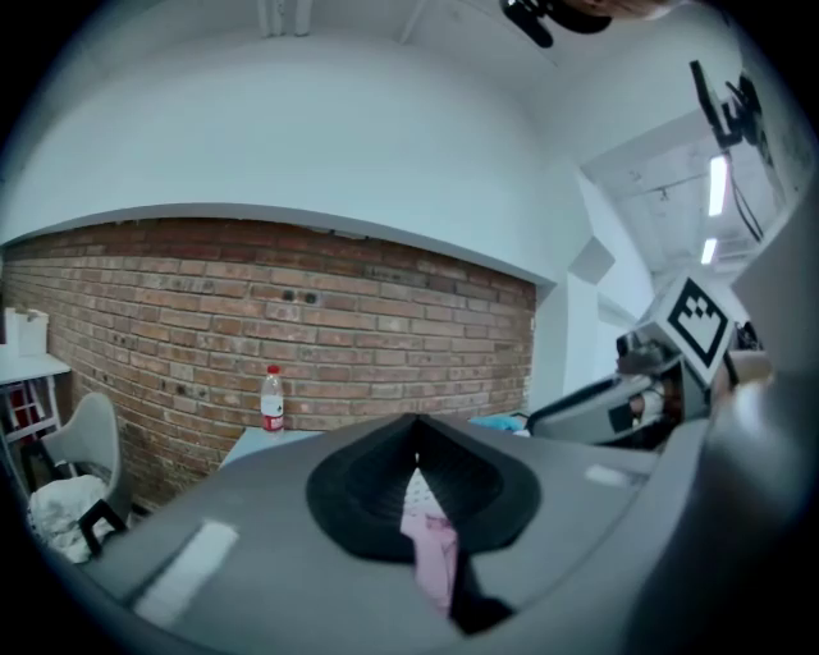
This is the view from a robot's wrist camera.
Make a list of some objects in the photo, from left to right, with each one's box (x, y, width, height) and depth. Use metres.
white desk: [220, 427, 102, 41]; 0.429 m
plastic bottle: [261, 365, 23, 67]; 0.457 m
blue cloth: [470, 416, 55, 16]; 0.638 m

